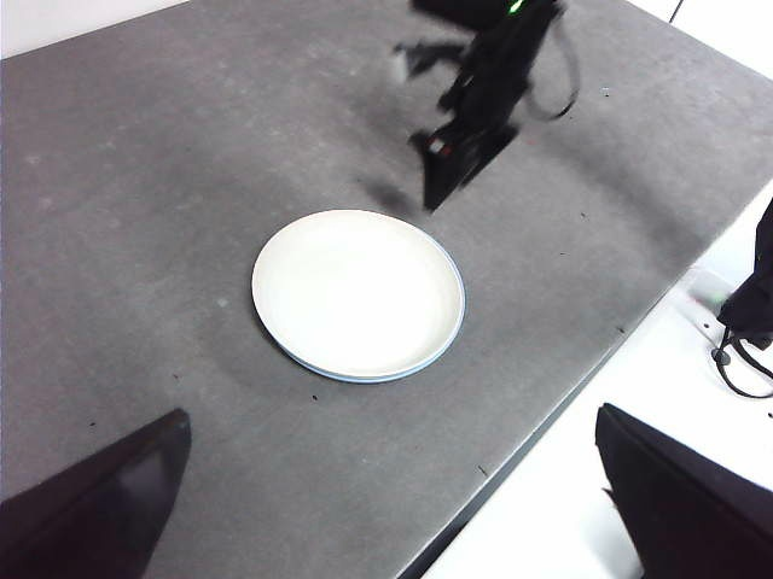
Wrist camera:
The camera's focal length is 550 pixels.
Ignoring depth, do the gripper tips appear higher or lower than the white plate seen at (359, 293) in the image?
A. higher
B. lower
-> B.
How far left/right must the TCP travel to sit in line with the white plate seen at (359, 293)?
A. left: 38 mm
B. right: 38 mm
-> A.
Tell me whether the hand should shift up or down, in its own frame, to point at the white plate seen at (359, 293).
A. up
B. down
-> B.
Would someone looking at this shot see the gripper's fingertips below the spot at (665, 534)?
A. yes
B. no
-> B.
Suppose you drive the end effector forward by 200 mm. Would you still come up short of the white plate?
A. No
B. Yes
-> B.
